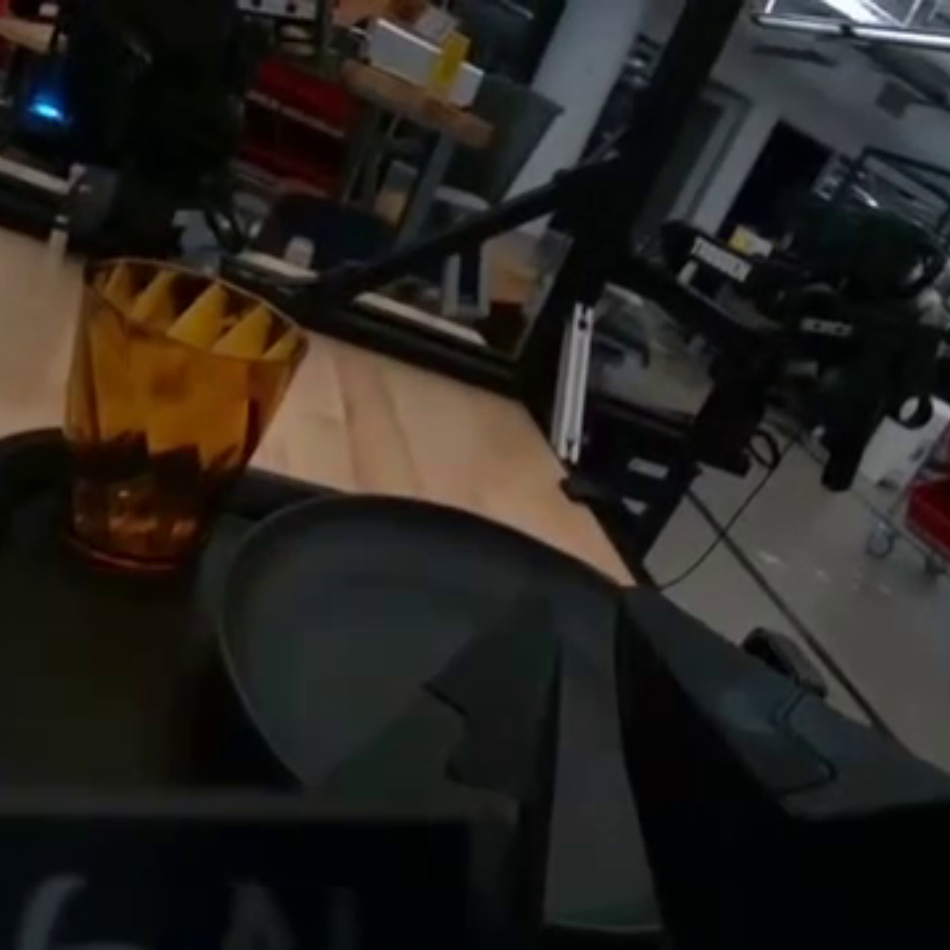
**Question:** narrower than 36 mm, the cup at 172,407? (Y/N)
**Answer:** N.

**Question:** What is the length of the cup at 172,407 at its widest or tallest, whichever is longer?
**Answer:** It's 127 mm long.

